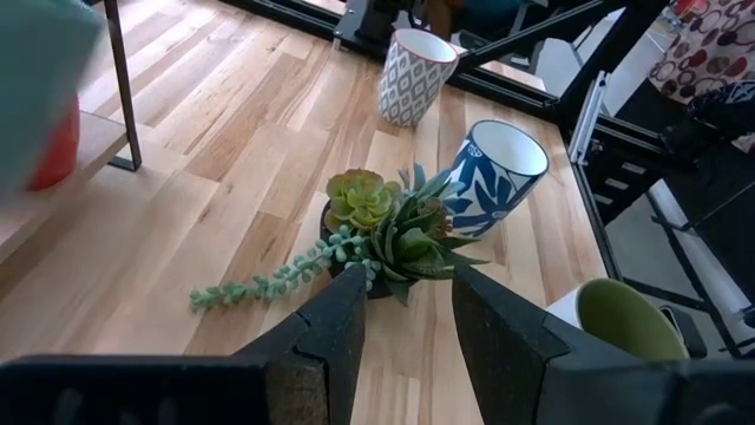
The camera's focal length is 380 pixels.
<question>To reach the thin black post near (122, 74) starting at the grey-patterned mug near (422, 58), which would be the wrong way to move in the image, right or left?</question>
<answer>right</answer>
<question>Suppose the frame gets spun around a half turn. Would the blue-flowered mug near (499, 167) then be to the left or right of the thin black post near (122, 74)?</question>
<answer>left</answer>
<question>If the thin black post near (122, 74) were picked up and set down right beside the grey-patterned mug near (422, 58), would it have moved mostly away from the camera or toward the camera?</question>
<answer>away from the camera</answer>
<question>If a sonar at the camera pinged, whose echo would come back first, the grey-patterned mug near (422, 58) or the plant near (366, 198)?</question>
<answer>the plant</answer>
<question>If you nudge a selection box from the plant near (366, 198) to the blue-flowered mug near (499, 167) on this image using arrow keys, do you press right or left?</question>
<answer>right</answer>
